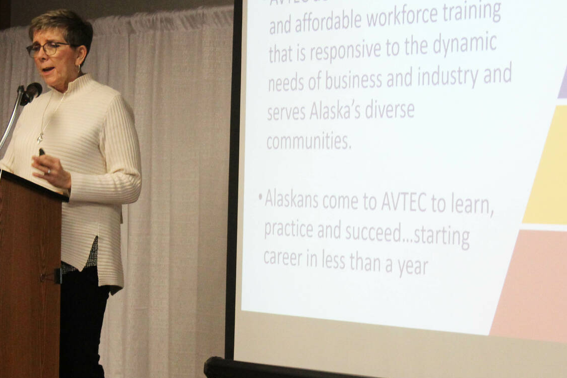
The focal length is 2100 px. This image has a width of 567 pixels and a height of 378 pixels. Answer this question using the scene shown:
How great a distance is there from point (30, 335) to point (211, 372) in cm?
58

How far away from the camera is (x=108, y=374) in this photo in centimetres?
902

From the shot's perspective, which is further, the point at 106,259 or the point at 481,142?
the point at 106,259

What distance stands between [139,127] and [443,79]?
3.62m

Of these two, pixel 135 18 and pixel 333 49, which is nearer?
pixel 333 49

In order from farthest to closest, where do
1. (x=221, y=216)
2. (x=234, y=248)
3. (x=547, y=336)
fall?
(x=221, y=216) > (x=234, y=248) > (x=547, y=336)

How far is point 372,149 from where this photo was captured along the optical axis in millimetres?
5630

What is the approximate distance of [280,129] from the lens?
6.00 metres

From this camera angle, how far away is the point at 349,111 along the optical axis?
5.73 meters

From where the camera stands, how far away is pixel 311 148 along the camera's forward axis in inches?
231

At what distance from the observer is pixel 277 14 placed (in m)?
6.04

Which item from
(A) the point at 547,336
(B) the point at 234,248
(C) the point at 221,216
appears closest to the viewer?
(A) the point at 547,336

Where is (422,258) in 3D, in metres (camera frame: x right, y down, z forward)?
(0.36, 0.18, 5.41)

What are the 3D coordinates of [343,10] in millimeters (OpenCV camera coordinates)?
(164, -492, 5789)

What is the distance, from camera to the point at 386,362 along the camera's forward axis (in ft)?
18.2

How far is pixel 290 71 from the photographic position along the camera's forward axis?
5.98 m

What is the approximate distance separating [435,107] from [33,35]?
1.97 meters

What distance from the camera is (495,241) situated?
5.19 meters

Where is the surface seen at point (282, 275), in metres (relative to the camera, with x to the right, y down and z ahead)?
(0.00, 0.24, 5.93)

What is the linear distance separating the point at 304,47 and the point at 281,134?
259 mm

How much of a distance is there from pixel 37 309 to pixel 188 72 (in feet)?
9.06

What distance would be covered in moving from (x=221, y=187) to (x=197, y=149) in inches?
10.0

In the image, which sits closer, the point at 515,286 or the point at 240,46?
the point at 515,286
